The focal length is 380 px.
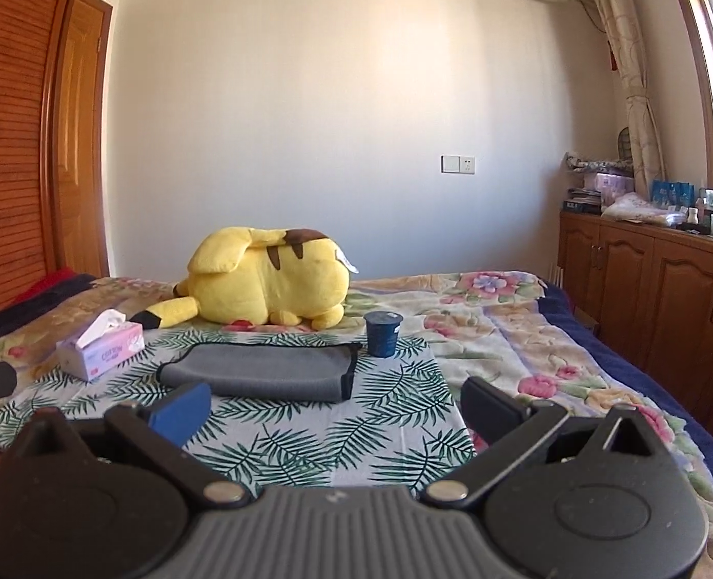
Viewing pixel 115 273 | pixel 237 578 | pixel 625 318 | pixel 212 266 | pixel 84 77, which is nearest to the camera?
pixel 237 578

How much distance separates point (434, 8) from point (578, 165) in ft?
3.523

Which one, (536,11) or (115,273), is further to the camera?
(115,273)

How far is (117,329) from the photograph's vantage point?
0.575 m

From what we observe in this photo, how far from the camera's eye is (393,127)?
170.3cm

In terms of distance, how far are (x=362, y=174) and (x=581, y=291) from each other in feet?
3.921

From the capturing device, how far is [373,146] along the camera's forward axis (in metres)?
1.727

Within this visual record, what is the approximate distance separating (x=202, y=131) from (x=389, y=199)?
1015 mm

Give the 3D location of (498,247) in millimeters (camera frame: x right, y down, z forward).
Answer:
(724, -212, 1828)

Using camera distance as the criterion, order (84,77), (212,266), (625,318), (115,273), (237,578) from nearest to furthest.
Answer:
(237,578), (212,266), (625,318), (84,77), (115,273)

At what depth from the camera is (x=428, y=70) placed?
1623 mm

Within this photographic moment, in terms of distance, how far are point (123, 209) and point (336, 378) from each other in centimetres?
190.8

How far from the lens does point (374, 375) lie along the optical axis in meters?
0.580

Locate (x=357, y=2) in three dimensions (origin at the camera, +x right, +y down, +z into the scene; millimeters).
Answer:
(22, -1457, 1528)

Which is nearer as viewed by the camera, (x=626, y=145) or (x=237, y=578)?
(x=237, y=578)

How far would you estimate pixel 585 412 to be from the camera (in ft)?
1.551

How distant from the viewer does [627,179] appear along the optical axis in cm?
141.0

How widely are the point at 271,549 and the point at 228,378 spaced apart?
1.669 ft

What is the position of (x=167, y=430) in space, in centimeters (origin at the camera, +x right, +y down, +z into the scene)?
(-5.2, 3.9, 9.0)

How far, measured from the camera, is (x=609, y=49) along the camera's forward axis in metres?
1.490

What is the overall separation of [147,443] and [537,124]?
2.065 m

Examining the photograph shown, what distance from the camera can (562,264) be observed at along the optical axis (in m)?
1.780
